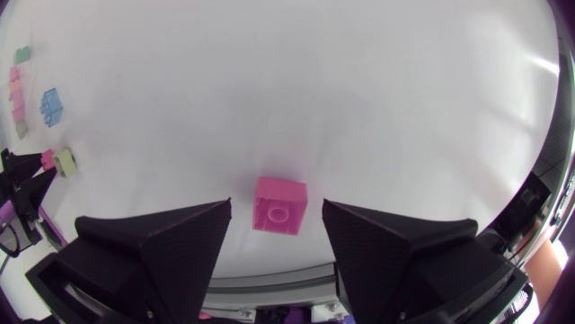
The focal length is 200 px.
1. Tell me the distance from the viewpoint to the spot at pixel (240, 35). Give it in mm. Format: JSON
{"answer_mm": 97}
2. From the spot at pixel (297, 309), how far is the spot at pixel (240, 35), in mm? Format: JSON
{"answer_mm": 232}
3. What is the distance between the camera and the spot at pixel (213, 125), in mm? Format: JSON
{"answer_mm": 123}
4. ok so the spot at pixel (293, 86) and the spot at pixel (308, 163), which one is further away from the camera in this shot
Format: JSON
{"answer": "spot at pixel (308, 163)"}
